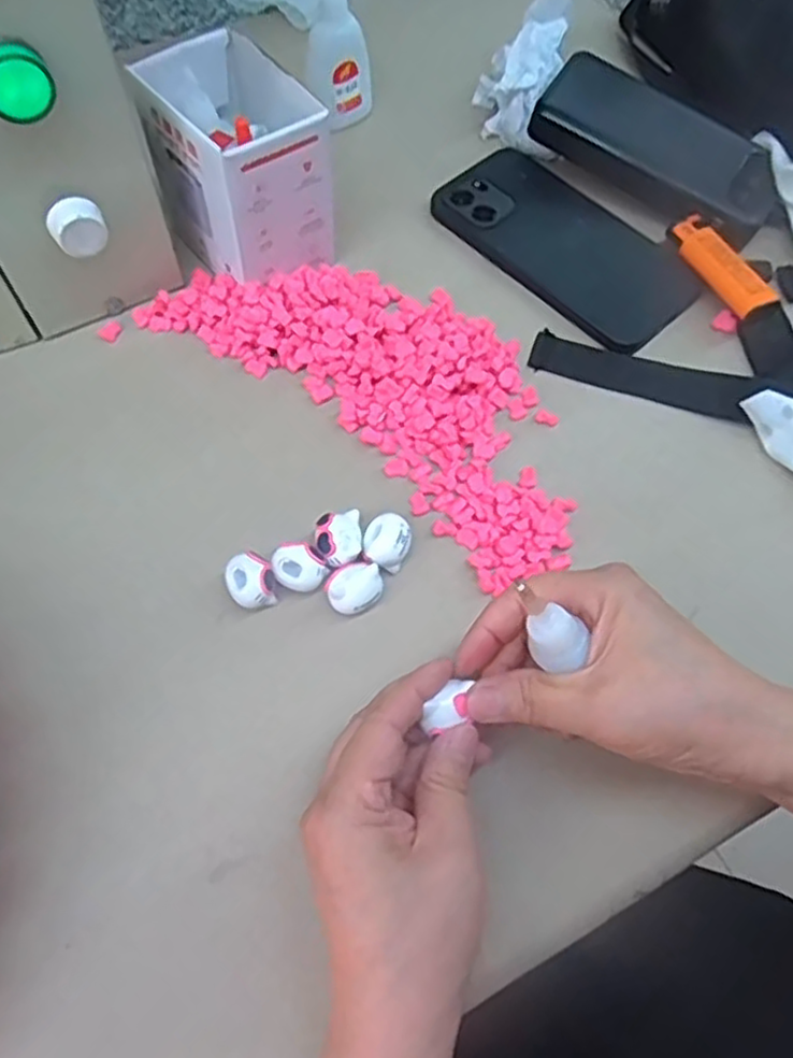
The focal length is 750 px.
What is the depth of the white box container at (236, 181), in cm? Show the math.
Edges: (207, 32), (280, 271)
Real size across the view ≈ 13.8 cm
Size in the image = √((280 - 207)² + (271 - 32)²) = 250 px
Distance = focal length · real size / size in the image = 750 · 13.8 / 250 = 41.4 cm
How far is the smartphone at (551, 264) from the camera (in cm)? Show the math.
Edges: (469, 168), (674, 321)
Real size across the view ≈ 15.7 cm
Size in the image = √((674 - 469)² + (321 - 168)²) = 256 px
Distance = focal length · real size / size in the image = 750 · 15.7 / 256 = 46.0 cm
